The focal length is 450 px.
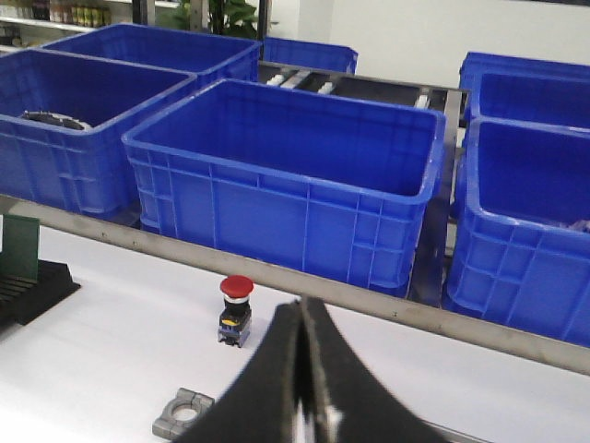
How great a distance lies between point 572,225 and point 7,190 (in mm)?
918

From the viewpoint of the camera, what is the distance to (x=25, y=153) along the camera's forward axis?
702mm

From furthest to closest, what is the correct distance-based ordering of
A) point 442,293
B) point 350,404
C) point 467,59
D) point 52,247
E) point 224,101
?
point 467,59
point 224,101
point 52,247
point 442,293
point 350,404

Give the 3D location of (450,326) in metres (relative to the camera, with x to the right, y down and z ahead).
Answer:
(0.184, 0.138, 0.551)

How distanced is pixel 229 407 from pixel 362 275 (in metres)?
0.519

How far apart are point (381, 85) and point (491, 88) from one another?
37.5cm

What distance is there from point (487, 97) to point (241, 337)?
26.30 inches

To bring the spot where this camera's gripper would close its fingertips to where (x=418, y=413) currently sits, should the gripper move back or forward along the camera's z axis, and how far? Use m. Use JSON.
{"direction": "forward", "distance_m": 0.336}

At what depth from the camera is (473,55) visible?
4.010 feet

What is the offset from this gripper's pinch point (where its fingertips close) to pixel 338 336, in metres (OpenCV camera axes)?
(0.008, -0.006, -0.024)

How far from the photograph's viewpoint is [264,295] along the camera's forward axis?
0.610 meters

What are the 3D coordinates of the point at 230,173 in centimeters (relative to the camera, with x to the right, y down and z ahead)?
(-8.6, -4.9, 56.9)

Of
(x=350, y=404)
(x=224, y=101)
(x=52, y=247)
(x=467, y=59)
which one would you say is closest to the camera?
(x=350, y=404)

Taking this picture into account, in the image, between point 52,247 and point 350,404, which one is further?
point 52,247

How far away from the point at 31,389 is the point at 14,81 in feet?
2.510

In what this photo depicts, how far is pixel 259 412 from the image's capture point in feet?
0.227

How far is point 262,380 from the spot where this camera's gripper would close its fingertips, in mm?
39

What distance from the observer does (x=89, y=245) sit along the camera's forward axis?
0.694m

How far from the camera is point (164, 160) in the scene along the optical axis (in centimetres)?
59.8

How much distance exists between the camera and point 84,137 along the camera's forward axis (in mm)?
639

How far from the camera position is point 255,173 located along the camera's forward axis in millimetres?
552

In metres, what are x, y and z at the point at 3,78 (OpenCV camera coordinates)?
(-0.610, -0.275, 0.940)

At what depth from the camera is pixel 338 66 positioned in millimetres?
1531

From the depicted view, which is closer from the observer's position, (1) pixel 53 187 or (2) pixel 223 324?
(2) pixel 223 324

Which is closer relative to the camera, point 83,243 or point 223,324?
point 223,324

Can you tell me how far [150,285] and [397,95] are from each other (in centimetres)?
83.1

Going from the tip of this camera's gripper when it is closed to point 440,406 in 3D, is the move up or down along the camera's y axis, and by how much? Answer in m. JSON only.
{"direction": "down", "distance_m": 0.166}
